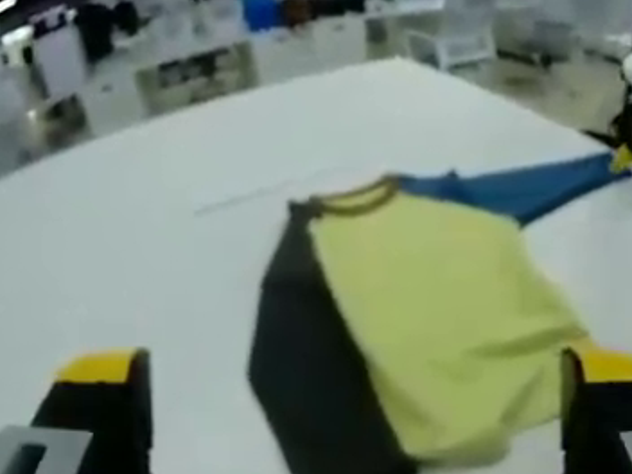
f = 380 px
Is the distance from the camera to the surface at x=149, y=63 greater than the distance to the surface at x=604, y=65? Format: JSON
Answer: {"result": false}
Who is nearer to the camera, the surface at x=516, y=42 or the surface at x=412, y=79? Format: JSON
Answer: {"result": "surface at x=412, y=79"}
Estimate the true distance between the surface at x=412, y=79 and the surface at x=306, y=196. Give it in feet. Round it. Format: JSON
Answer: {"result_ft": 2}
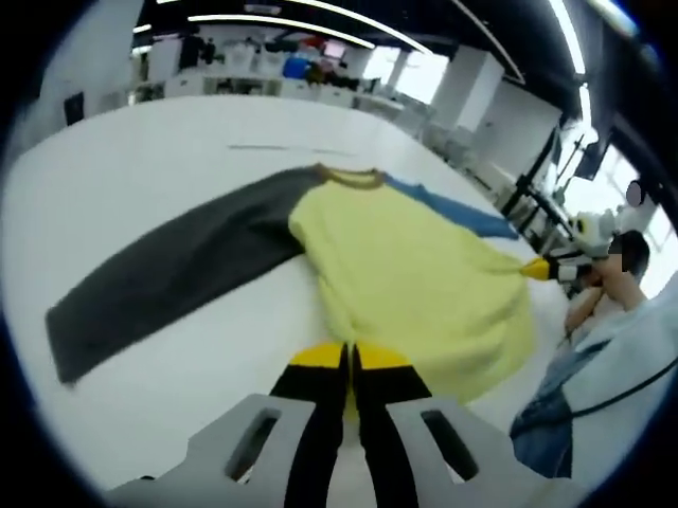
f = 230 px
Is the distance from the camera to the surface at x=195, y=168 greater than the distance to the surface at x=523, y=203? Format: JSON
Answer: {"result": false}
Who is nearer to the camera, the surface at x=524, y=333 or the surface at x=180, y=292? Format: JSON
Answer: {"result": "surface at x=180, y=292"}
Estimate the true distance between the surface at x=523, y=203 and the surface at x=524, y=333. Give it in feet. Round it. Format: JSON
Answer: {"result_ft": 5}
